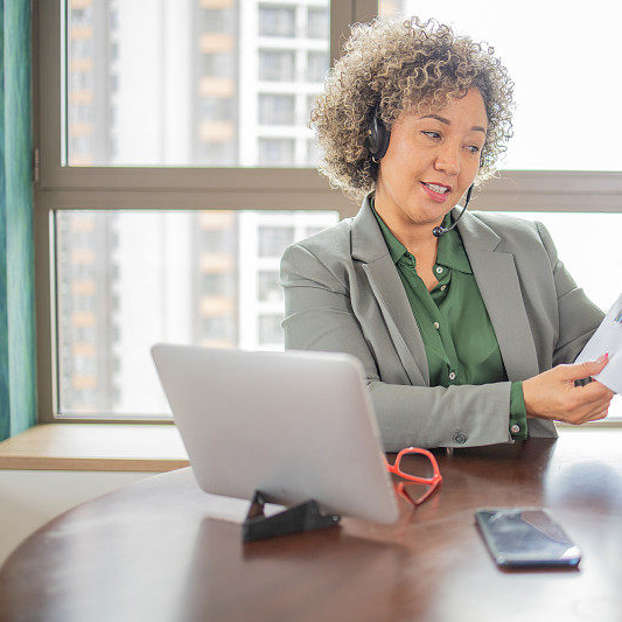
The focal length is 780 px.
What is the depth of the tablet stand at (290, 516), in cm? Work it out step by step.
Edges: (242, 532), (340, 516)
Actual span across the view ~ 11.7 cm
Span in pixels = sqrt((340 - 242)**2 + (532 - 516)**2) = 99 px
Depth = focal length * actual span / span in pixels = 780 * 11.7 / 99 = 92.2 cm
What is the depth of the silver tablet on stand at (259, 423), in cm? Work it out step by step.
Edges: (152, 348), (396, 519)
Actual span across the view ~ 33.8 cm
Span in pixels = sqrt((396 - 152)**2 + (519 - 348)**2) = 298 px
Depth = focal length * actual span / span in pixels = 780 * 33.8 / 298 = 88.5 cm
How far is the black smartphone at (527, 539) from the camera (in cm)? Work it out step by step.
Edges: (483, 542), (575, 542)
Actual span across the view ~ 10.3 cm
Span in pixels = 575 - 483 = 92 px
Depth = focal length * actual span / span in pixels = 780 * 10.3 / 92 = 87.3 cm
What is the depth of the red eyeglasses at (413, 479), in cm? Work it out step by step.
Edges: (404, 448), (426, 501)
Actual span across the view ~ 8.2 cm
Span in pixels = sqrt((426 - 404)**2 + (501 - 448)**2) = 57 px
Depth = focal length * actual span / span in pixels = 780 * 8.2 / 57 = 112.2 cm
